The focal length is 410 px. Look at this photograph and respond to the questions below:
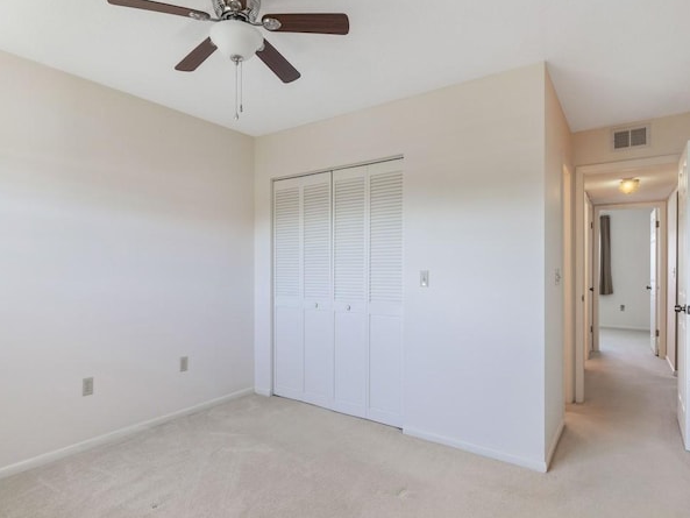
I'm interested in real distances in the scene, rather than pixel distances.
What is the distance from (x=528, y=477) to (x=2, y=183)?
3520 millimetres

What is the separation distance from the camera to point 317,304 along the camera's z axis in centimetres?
359

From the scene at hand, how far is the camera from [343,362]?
341cm

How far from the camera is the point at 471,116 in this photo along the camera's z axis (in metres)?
2.75

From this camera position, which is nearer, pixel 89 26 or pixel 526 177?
pixel 89 26

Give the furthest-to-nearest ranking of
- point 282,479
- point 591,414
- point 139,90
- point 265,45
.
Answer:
point 591,414 > point 139,90 > point 282,479 > point 265,45

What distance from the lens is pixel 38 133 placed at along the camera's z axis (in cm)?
250

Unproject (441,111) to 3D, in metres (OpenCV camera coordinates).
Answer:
(0.67, -1.03, 2.88)

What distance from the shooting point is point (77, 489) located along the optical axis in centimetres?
218

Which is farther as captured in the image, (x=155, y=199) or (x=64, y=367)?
(x=155, y=199)

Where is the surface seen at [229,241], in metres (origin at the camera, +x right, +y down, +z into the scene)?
(-1.05, -0.16, 3.70)

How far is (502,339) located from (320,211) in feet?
5.93

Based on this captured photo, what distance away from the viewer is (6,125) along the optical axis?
7.78 ft

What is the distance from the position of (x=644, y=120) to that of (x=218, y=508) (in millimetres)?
4222

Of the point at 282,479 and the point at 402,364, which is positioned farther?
the point at 402,364

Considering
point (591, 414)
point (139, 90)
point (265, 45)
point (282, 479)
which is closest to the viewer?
point (265, 45)

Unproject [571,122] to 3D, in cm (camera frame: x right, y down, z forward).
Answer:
(192, -115, 354)

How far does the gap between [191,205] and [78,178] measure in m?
0.86

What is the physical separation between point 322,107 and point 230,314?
1.97m

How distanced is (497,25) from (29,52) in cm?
266

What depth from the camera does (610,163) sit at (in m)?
3.68

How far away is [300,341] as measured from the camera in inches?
145

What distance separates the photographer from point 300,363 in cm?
366
